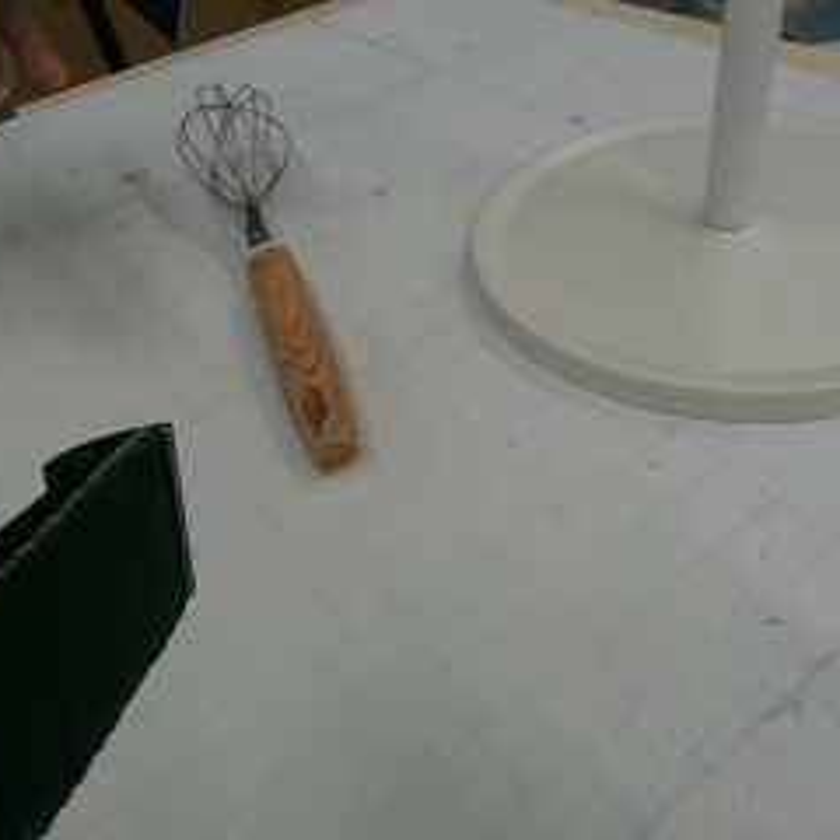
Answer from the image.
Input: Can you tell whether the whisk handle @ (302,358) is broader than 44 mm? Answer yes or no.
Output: No.
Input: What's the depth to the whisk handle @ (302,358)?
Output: 26.3 cm.
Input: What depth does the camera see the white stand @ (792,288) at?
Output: 26.7 cm.
